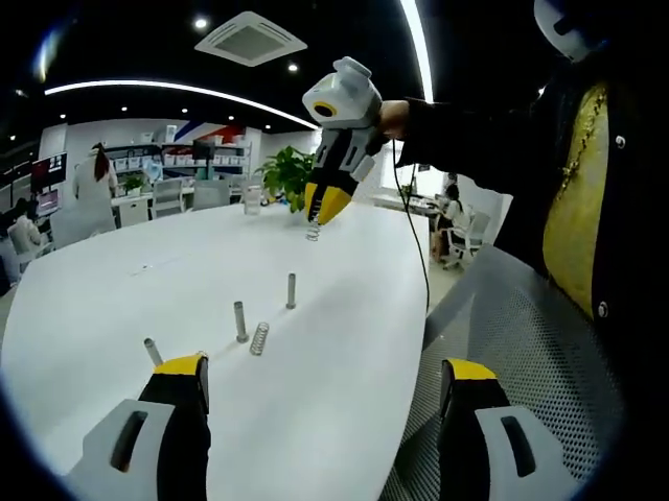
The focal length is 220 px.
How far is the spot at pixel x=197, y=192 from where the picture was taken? About 243.5cm.
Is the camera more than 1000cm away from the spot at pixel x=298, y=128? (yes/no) No.
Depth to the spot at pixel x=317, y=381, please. About 22.1cm.
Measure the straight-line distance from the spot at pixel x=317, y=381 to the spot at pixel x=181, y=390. About 18.7cm.
